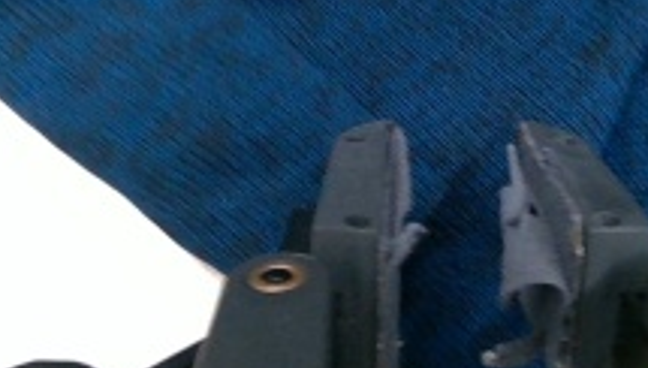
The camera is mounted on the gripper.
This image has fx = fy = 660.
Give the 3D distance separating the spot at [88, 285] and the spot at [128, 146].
Roughly 3.2 centimeters.

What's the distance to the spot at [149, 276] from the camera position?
12.2 centimeters or so.

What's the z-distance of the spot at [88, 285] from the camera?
12.8 centimeters from the camera.

